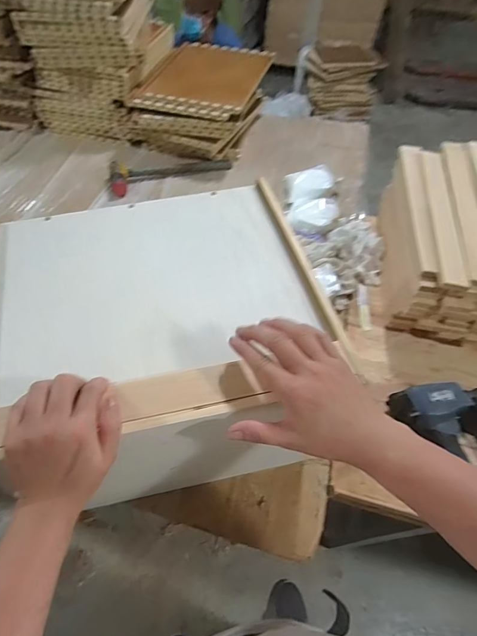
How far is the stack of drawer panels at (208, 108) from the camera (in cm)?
101.9
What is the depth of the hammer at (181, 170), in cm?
98.1
